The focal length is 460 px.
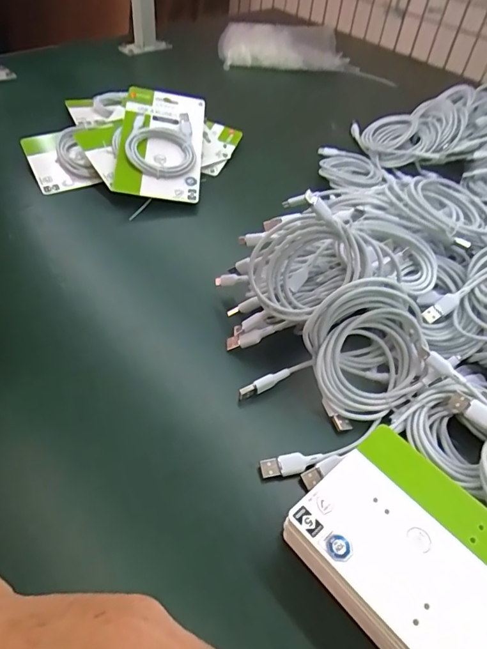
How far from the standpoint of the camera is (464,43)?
3.613 feet

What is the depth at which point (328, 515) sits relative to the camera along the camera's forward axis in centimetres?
27.5

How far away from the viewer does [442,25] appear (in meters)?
1.092

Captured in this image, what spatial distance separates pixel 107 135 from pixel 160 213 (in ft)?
0.386

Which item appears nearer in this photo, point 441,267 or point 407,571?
point 407,571

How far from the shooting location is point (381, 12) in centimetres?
115.2

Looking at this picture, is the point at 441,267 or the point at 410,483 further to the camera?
the point at 441,267

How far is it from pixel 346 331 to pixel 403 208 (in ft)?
0.413

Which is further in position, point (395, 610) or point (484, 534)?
point (484, 534)

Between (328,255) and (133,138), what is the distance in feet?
0.953

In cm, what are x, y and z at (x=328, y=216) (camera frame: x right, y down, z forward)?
(6.1, -7.7, 32.8)

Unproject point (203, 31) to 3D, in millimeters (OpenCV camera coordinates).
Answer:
(-67, -493, 769)

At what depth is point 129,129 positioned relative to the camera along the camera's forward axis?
20.89 inches

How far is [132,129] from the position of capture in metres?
0.530

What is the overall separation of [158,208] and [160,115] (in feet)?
0.415

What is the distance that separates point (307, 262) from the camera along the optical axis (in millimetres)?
374

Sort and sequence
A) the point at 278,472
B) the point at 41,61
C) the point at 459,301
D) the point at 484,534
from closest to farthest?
the point at 484,534 < the point at 278,472 < the point at 459,301 < the point at 41,61

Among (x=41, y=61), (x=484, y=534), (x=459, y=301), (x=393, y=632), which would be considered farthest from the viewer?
(x=41, y=61)

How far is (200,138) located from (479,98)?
35.9 cm

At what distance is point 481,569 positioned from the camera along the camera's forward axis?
0.856ft

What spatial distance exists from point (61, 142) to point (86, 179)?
60 millimetres

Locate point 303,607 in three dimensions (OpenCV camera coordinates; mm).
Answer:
(37, 177, 285)

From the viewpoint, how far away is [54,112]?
70.9cm
